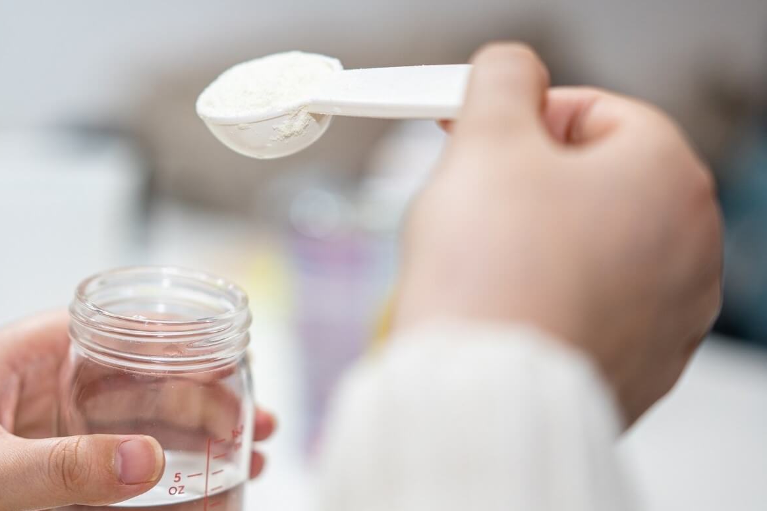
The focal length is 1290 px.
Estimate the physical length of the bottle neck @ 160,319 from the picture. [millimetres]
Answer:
Approx. 50 millimeters.
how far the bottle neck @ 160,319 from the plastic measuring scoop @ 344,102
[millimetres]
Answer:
Approx. 92 millimeters.
